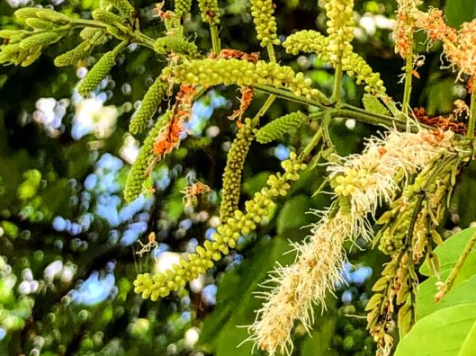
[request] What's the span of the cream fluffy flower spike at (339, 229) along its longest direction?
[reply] 110 millimeters
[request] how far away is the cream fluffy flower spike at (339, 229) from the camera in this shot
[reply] 520 millimeters
